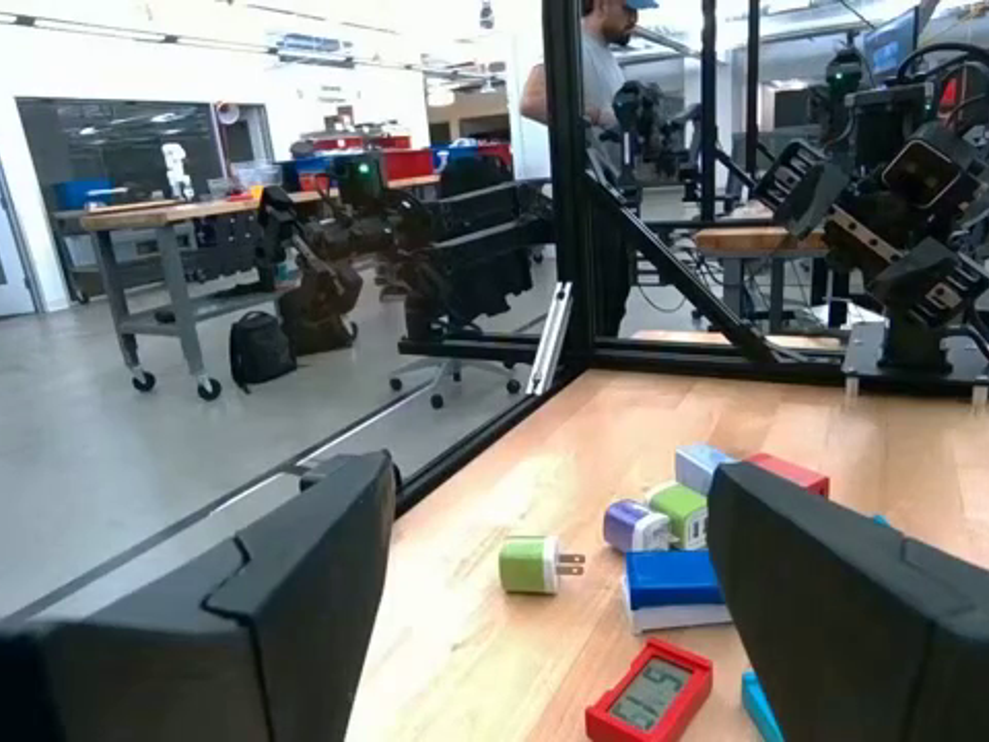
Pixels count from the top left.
1. how far forward along the tool axis is the red digital clock @ column 643, row 712 relative to the finger tips
In cm, please.
13.4 centimetres
2. Looking at the gripper, is the red digital clock @ column 643, row 712 off to its left or its right?
right
3. how far sideways is the blue block @ column 670, row 576 from the tool tip
In cm, please.
8.6 centimetres to the right
4. Would a 30 centimetres advance of the TCP along its approach vector fall short of the blue block @ column 670, row 576?
no
